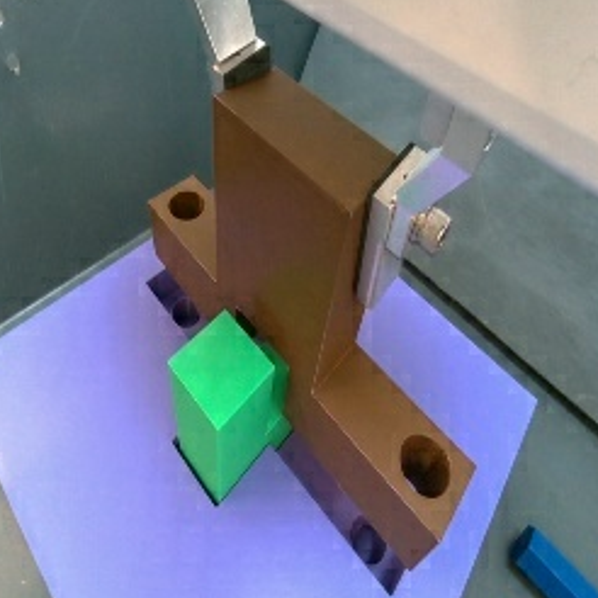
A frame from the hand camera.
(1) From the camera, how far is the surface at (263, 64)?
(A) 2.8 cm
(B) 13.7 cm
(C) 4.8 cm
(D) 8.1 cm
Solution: B
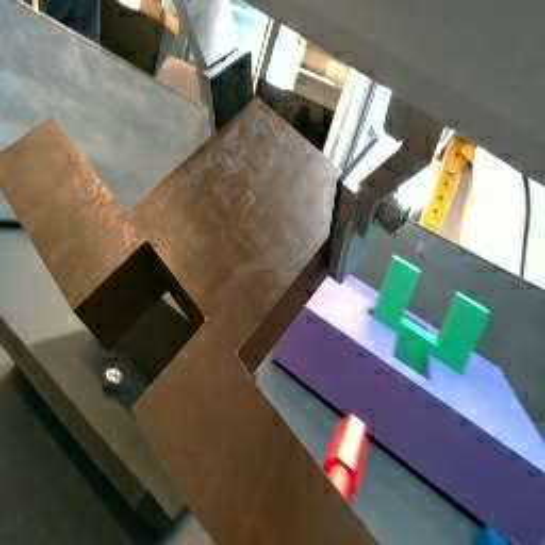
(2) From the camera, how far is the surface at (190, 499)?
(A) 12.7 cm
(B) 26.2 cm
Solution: A
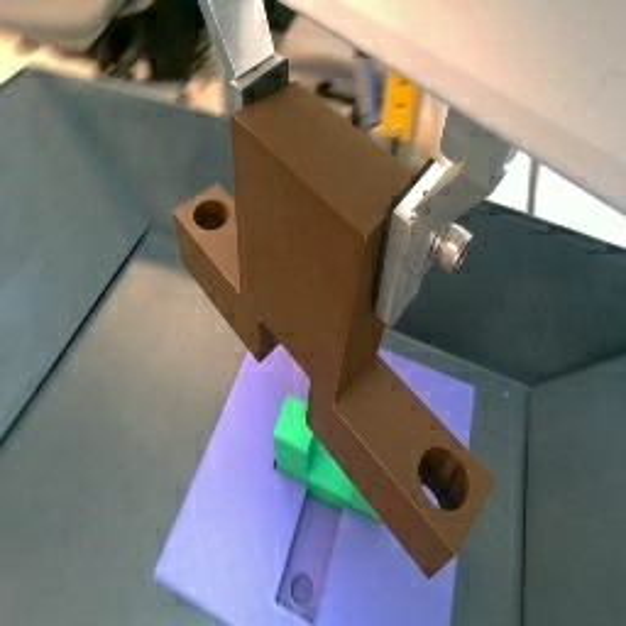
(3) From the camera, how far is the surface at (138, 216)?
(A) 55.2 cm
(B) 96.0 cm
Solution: A
